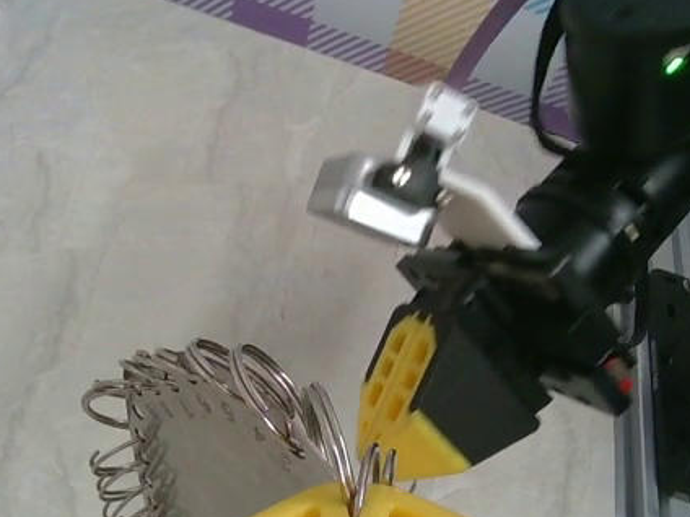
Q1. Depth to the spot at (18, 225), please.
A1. The depth at the spot at (18, 225) is 43.8 centimeters.

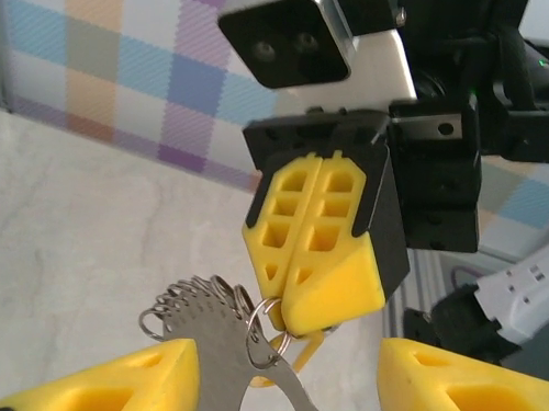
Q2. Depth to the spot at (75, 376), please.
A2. The depth at the spot at (75, 376) is 7.5 centimeters.

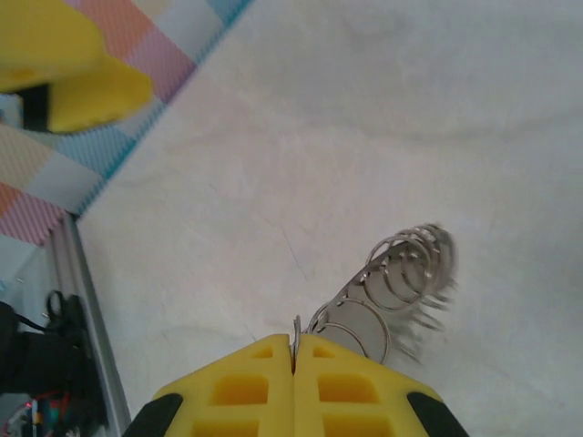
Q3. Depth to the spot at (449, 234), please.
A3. The depth at the spot at (449, 234) is 24.5 centimeters.

